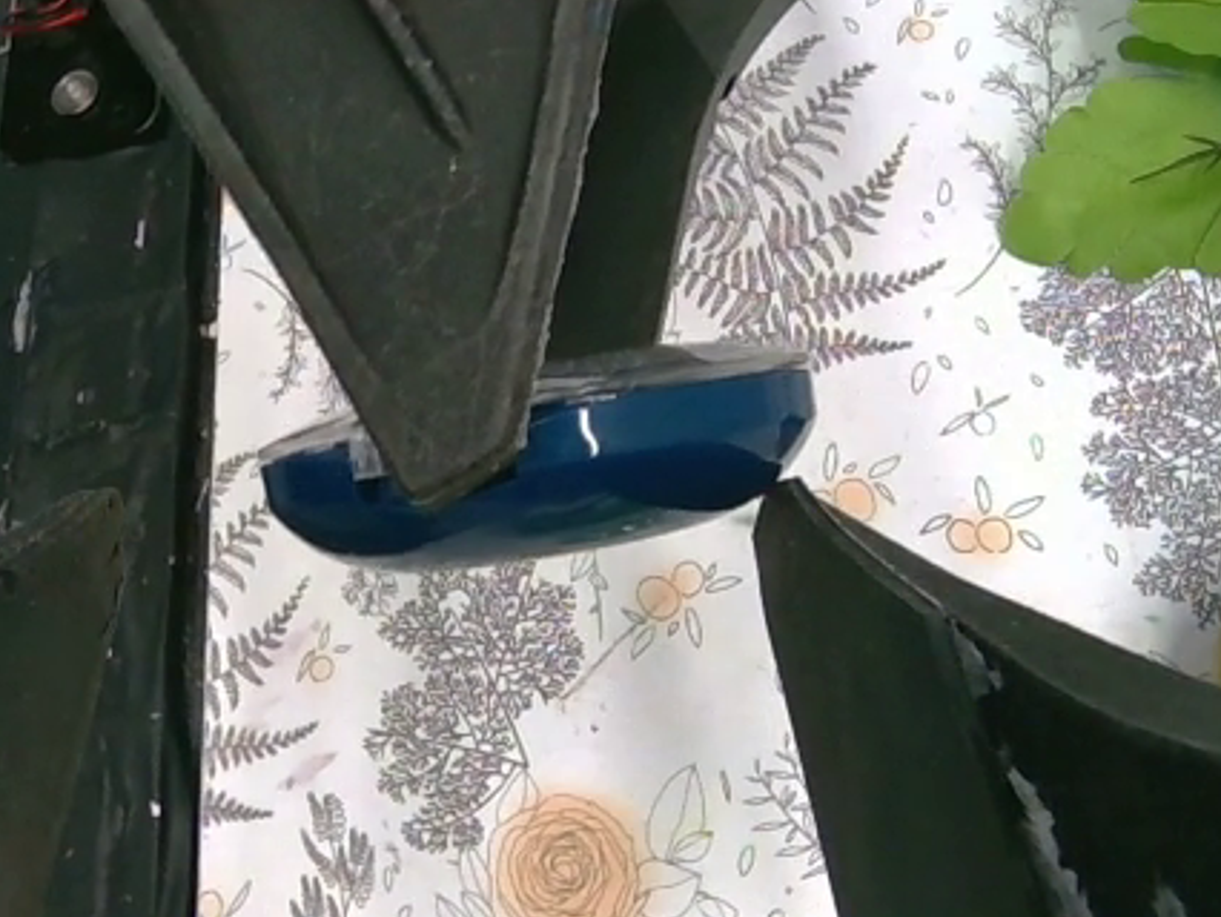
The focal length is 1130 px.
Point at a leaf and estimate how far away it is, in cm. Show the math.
Pixel: (1159, 173)
Edges: (1183, 78), (1183, 267)
Span in pixels = 267 - 78 = 189 px
True span: about 5.2 cm
Depth = focal length * true span / span in pixels = 1130 * 5.2 / 189 = 31.1 cm
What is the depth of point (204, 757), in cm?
33.5
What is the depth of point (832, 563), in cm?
12.1
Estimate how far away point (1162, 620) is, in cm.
28.4
